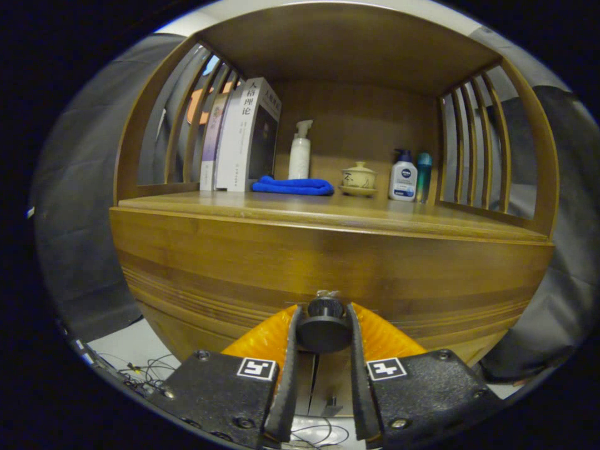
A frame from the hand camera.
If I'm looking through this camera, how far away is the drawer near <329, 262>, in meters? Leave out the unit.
0.13
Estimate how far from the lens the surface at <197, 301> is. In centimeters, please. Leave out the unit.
16
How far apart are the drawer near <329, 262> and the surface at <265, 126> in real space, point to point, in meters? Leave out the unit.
0.37
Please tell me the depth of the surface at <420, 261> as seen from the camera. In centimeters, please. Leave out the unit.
12
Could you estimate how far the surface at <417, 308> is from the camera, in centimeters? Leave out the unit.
13
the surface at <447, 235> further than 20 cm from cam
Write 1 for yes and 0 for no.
0
